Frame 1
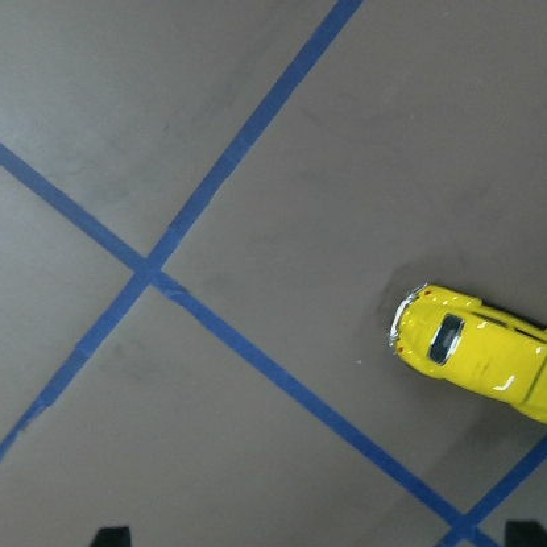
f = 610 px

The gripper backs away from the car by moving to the left.
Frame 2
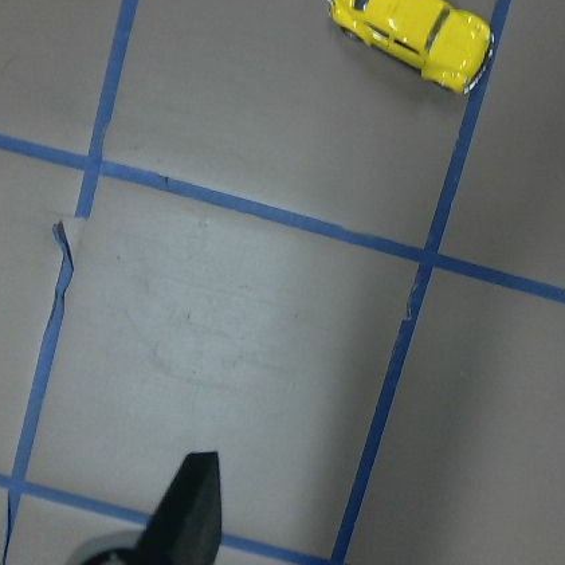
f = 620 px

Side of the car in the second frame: right.
